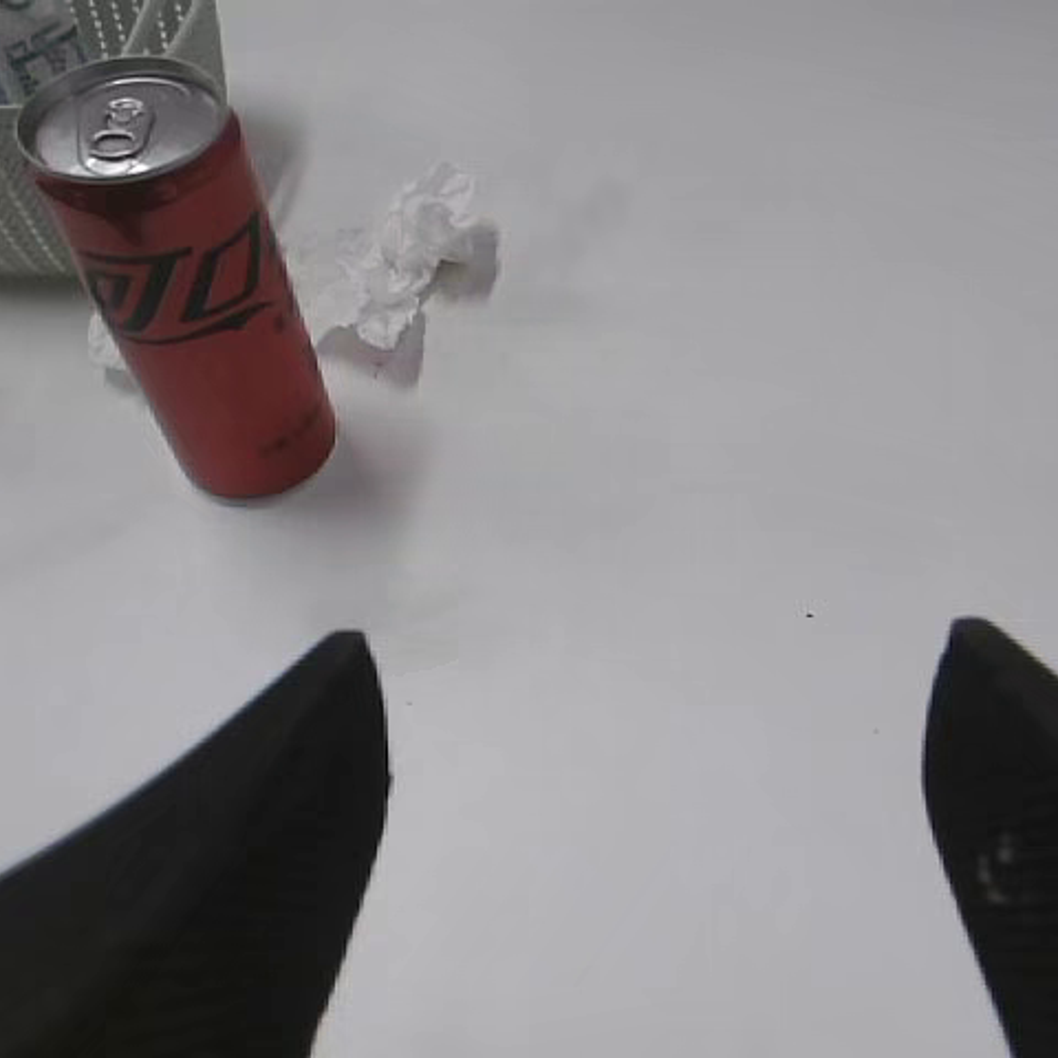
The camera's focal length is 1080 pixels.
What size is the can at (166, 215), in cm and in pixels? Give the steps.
True size ≈ 14.4 cm
Opposite edges: (96, 65), (292, 484)
Apparent size = √((292 − 96)² + (484 − 65)²) = 463 px
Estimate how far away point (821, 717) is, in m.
0.344
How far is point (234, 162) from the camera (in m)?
0.295
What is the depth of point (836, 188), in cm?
50.5
